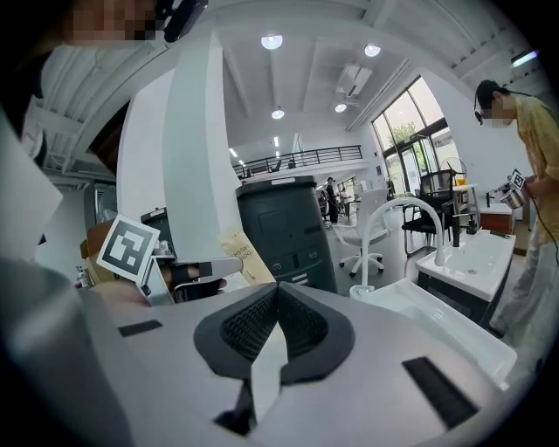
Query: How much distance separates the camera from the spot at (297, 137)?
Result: The camera is 5.079 m from the spot at (297, 137).
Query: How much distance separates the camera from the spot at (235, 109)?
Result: The camera is 4.118 m from the spot at (235, 109).
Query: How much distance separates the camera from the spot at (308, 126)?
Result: The camera is 4.879 m from the spot at (308, 126).
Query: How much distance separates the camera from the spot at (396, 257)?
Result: The camera is 1.325 m from the spot at (396, 257).
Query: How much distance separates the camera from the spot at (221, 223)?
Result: The camera is 0.407 m from the spot at (221, 223).
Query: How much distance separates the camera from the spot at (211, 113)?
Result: The camera is 0.412 m from the spot at (211, 113).
